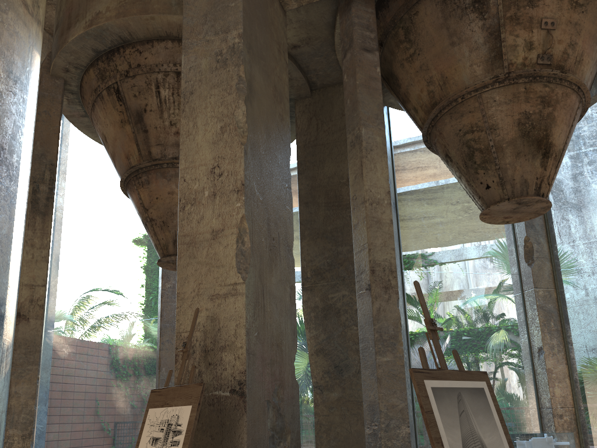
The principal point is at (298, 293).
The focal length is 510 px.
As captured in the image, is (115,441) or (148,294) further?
(148,294)

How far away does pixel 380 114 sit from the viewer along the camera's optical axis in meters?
5.62

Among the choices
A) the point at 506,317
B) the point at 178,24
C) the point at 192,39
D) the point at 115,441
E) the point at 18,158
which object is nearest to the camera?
the point at 192,39

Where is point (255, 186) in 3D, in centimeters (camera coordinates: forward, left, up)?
(436, 36, 91)

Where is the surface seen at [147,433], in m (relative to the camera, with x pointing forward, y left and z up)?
(3.54, 1.05, -0.97)

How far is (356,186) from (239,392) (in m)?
2.74

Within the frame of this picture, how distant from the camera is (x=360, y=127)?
5.48 metres

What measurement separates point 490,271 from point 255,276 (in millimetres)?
54304

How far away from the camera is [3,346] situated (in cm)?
960

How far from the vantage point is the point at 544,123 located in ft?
19.0

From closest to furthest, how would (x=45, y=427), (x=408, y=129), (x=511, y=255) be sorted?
(x=408, y=129) < (x=45, y=427) < (x=511, y=255)

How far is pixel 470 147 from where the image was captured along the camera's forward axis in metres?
6.10

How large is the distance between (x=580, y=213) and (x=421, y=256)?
45.4 ft

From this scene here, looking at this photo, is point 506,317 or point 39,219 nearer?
point 39,219

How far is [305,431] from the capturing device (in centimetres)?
3472

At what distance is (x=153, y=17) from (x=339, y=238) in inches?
150

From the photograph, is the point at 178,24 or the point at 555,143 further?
the point at 178,24

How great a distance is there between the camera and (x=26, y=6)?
10.8 metres

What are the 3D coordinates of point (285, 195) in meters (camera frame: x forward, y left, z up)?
(5.04, 0.12, 0.97)

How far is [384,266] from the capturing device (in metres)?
5.17

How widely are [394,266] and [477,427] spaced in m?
2.57

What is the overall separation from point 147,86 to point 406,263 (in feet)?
123

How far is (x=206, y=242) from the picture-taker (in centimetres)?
416
